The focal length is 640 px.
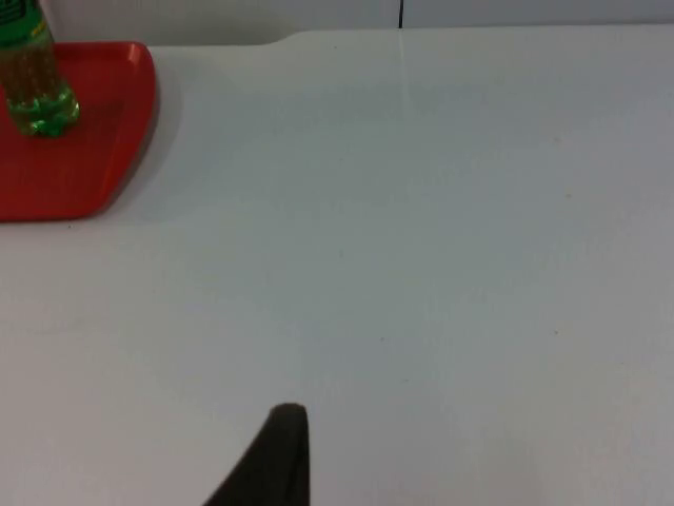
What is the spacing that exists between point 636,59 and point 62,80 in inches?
22.82

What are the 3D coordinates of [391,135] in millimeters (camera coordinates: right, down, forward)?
(53, -129, 611)

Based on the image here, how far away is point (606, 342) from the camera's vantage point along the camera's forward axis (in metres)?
0.46

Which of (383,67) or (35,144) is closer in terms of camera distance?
(35,144)

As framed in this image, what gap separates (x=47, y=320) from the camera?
47.6 cm

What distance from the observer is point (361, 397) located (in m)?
0.43

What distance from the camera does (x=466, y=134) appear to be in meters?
0.61

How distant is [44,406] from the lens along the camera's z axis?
1.417ft

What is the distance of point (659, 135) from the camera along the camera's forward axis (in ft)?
1.99

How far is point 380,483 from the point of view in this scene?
39.6 centimetres

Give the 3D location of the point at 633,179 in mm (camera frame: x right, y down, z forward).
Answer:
(261, -80, 568)

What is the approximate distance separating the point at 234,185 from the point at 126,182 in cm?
9.5

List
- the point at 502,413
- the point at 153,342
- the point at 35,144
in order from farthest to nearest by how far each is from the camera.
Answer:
the point at 35,144 > the point at 153,342 > the point at 502,413

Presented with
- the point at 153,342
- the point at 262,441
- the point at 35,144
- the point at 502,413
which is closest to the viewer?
the point at 262,441

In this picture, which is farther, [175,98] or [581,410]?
[175,98]

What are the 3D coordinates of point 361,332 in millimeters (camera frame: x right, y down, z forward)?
(19, 45, 467)

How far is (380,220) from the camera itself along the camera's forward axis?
0.54 m

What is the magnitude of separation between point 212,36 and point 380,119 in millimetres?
244

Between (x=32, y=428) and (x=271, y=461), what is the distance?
1.277 ft

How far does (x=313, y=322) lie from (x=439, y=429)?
120mm

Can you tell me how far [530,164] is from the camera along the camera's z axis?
582 millimetres

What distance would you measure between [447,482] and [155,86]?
1.519 ft

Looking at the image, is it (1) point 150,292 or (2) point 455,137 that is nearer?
(1) point 150,292
